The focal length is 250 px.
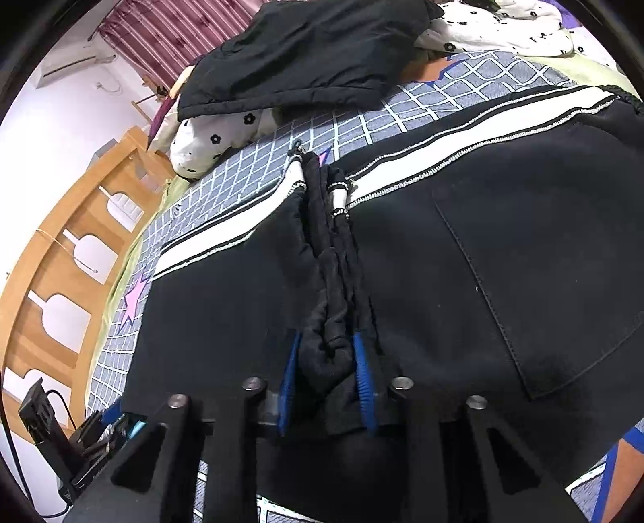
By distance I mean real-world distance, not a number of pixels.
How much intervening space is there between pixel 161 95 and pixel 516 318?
2.906 metres

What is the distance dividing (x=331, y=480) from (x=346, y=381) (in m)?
0.051

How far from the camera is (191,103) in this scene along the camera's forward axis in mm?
387

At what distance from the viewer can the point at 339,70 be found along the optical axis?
0.925ft

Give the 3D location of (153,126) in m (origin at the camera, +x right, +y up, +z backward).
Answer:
(-0.523, 0.443, -0.511)

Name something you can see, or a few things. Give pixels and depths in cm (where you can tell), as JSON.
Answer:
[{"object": "pants", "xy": [483, 262], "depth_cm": 12.0}, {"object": "stitched patch pocket", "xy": [543, 290]}, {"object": "pink star", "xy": [137, 294], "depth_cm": 44.2}]

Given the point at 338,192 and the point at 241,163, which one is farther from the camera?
the point at 241,163

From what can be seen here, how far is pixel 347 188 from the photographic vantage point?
0.681ft

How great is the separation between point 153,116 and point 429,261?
2612 mm

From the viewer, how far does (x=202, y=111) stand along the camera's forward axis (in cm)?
38.5

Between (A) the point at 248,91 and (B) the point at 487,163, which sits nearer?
(B) the point at 487,163

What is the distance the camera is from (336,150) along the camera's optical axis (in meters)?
0.285

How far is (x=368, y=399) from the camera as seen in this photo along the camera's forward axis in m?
0.076

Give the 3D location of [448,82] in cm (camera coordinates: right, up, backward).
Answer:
(18.3, 28.9, -25.7)

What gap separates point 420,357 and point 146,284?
529 millimetres

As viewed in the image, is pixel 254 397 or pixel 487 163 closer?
pixel 254 397

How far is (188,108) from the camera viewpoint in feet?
1.291

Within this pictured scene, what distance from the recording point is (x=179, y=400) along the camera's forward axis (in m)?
0.064
